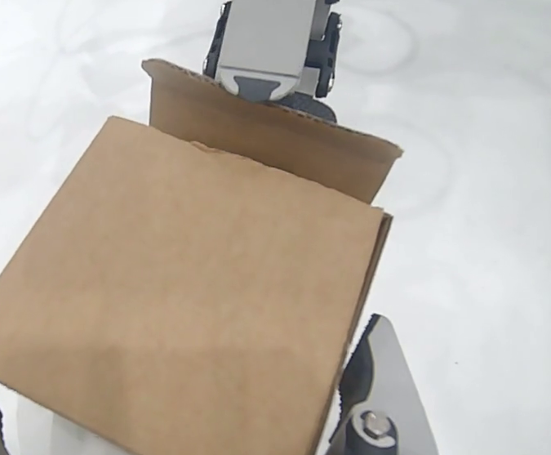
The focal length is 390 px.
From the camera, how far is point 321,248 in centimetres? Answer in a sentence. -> The photo places point 321,248 at a depth of 10.9 centimeters.
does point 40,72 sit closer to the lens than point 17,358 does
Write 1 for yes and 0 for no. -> 0
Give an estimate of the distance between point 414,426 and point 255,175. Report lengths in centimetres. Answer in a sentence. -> The distance separating point 414,426 and point 255,175 is roughly 7.5 centimeters.
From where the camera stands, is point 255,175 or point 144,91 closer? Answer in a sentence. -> Depth-wise, of point 255,175 and point 144,91, the nearer is point 255,175.
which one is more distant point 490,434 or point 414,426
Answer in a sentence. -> Of point 490,434 and point 414,426, the camera is farther from point 490,434.
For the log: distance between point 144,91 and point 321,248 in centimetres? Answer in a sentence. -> The segment joining point 144,91 and point 321,248 has a length of 17.9 centimeters.
